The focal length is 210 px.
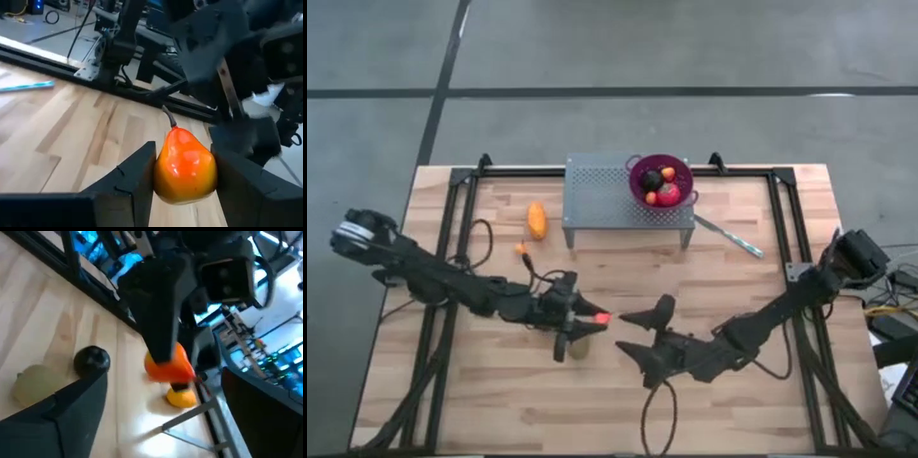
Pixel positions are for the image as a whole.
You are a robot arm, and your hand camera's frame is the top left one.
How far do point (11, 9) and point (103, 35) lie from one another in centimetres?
416.8

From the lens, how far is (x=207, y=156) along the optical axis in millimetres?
89

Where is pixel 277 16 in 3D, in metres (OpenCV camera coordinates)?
(0.131, -0.101, 0.203)

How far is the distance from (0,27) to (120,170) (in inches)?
152.54

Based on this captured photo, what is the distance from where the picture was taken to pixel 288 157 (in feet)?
8.312

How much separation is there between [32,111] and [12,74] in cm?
16.6

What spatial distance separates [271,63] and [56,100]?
43.6cm

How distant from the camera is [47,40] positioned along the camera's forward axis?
3.231 m

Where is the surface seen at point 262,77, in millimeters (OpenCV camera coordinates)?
(100, -32, 178)

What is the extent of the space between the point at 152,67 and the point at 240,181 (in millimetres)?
785

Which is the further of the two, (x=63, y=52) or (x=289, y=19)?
(x=63, y=52)

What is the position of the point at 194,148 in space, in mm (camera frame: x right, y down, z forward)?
(20, 15, 91)

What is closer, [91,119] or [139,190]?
[139,190]

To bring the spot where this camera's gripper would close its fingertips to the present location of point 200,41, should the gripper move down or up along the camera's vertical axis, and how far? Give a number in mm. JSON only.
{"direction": "up", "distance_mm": 76}

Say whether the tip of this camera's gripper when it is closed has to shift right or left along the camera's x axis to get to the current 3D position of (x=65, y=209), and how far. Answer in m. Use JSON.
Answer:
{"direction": "left", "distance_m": 0.032}

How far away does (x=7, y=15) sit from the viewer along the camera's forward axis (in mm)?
3624

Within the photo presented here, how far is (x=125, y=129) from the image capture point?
1.495ft

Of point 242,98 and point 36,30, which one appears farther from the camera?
point 36,30

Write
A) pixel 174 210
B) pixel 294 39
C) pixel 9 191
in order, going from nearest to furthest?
pixel 294 39, pixel 9 191, pixel 174 210

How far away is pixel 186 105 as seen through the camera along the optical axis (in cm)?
64.8

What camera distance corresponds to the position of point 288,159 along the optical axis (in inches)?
97.73

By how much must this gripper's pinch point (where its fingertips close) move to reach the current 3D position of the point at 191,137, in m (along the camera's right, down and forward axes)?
(0.002, -0.008, -0.011)

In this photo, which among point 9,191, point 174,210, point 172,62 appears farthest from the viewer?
point 172,62

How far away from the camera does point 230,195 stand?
7.9 cm

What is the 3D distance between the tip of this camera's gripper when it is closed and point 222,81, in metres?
0.102

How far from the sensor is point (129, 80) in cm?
60.9

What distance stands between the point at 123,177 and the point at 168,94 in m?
0.526
